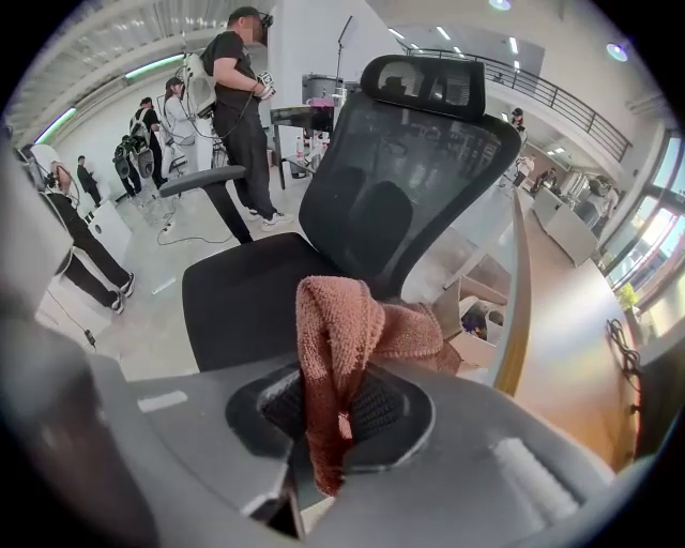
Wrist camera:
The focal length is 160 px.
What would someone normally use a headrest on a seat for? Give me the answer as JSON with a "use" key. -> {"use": "supporting the head and neck while sitting"}
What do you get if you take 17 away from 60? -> 43
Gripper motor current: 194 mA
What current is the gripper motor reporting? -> 194 mA
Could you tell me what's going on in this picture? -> A gripper holds a piece of fabric near an office chair in a bright, white-walled room, with several people standing in the background.
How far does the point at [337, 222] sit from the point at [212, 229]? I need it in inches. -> About 58.6 inches
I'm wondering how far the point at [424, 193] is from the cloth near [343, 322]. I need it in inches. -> About 15.2 inches
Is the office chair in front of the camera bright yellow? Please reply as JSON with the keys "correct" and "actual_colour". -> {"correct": false, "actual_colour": "black"}
